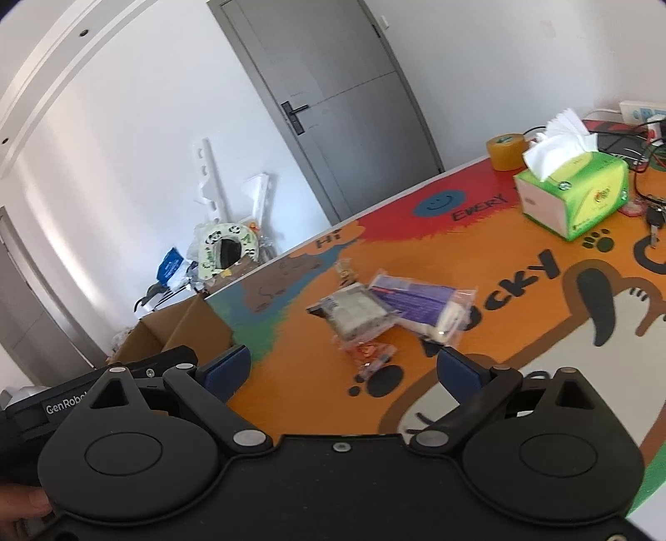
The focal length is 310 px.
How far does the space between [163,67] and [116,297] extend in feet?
6.001

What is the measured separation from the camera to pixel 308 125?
1.753 meters

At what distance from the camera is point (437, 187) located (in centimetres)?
55.8

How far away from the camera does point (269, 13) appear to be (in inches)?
53.81

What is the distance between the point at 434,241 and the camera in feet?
1.350

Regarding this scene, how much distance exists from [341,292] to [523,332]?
0.579 ft

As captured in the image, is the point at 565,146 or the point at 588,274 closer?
the point at 588,274

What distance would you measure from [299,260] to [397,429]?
1.327 feet

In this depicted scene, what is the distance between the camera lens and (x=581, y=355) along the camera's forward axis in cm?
18.0

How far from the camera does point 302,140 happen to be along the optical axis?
1791mm

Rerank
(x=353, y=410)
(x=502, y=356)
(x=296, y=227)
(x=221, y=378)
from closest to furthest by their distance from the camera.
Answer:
(x=221, y=378)
(x=502, y=356)
(x=353, y=410)
(x=296, y=227)

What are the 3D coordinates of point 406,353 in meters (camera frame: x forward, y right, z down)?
(0.279, 0.059, 0.073)

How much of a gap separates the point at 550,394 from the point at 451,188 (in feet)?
1.690

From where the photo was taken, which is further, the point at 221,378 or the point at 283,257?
the point at 283,257

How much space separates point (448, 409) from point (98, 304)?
9.562ft

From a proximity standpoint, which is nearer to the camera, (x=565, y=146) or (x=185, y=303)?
(x=565, y=146)

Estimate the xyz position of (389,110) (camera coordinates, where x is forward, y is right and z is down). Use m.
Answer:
(1.761, 0.295, -1.038)

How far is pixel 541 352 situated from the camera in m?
0.204

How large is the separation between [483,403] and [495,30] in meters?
1.122

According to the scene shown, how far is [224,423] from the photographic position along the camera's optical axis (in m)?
0.060

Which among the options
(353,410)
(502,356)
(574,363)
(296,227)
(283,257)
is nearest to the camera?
(574,363)

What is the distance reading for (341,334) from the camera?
10.90 inches

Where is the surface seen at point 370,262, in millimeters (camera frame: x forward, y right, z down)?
(446, 39, -17)
